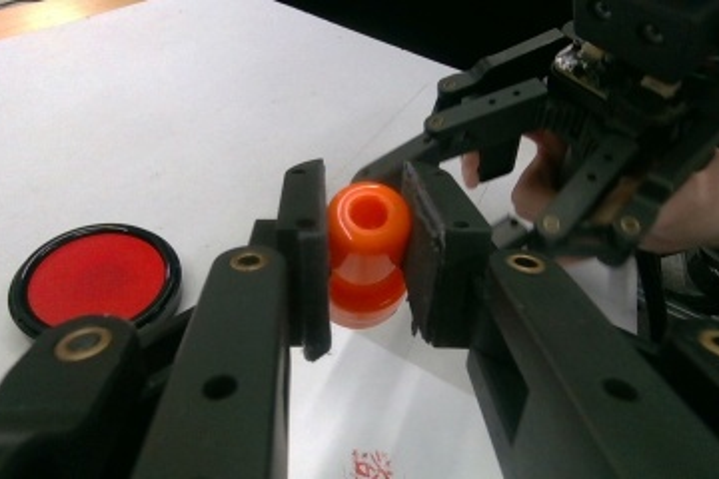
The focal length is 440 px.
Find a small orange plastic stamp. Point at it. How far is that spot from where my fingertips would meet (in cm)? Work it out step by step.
Where the fingertips would meet: pixel (352, 220), depth ≈ 10.8 cm
Small orange plastic stamp: pixel (366, 208), depth ≈ 10.2 cm
Forward = object depth − fingertip depth = 10.2 − 10.8 = -0.6 cm
Right of the fingertips ≈ 0.3 cm
Down from the fingertips ≈ -0.3 cm
Straight-line distance = √(forward² + right² + down²) = √((-0.6)² + 0.3² + (-0.3)²) = 0.7 cm
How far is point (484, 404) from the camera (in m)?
0.079
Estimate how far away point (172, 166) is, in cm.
27.1
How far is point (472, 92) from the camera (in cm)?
18.6
